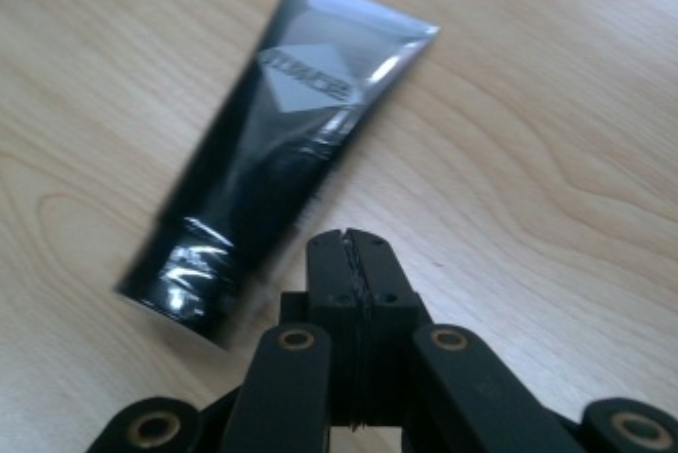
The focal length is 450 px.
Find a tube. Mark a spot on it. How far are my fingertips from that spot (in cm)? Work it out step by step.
Where the fingertips would meet: pixel (341, 267), depth ≈ 11.2 cm
Tube: pixel (287, 150), depth ≈ 13.6 cm
Forward = object depth - fingertip depth = 13.6 - 11.2 = 2.4 cm
Right of the fingertips ≈ -1.5 cm
Down from the fingertips ≈ -3.4 cm
Straight-line distance = sqrt(forward^2 + right^2 + down^2) = sqrt(2.4^2 + (-1.5)^2 + (-3.4)^2) = 4.4 cm
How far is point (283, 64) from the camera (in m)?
0.148
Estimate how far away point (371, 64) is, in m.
0.155
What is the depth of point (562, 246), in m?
0.151
